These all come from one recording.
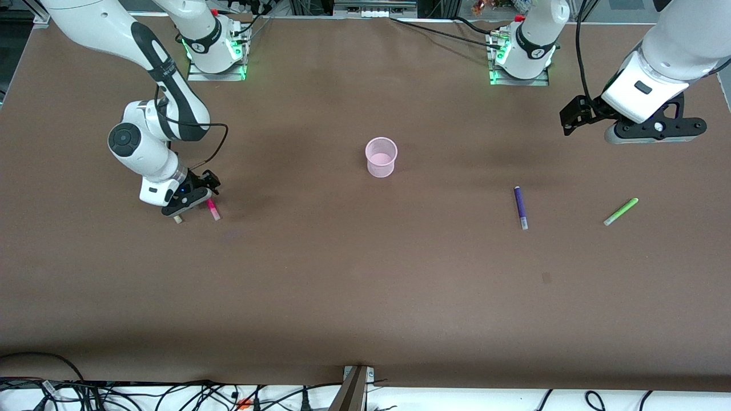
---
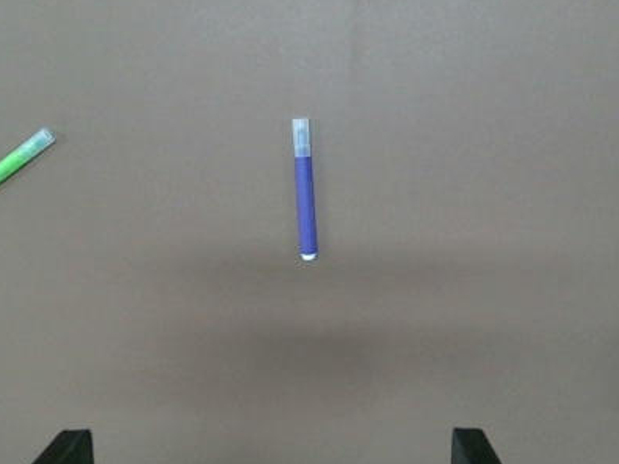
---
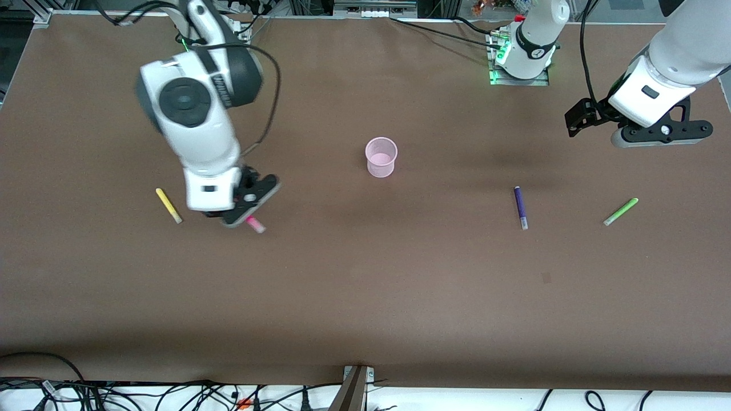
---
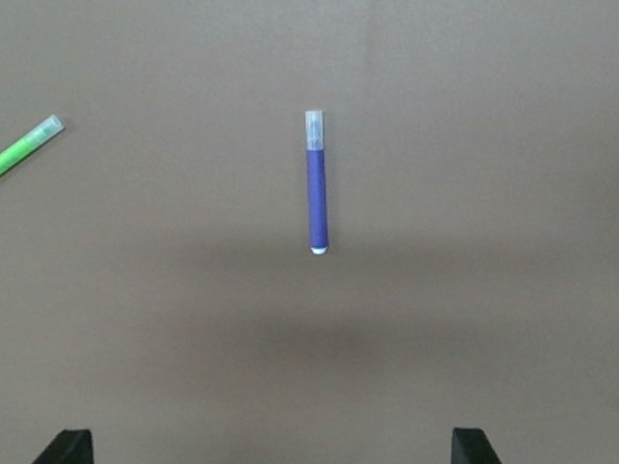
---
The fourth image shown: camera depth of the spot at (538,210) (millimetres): 554
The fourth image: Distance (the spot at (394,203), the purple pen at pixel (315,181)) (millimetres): 76
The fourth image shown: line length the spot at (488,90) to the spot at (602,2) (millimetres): 120
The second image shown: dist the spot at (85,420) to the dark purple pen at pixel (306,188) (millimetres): 337
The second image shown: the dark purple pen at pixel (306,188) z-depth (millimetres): 566
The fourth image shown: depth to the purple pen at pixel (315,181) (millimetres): 560
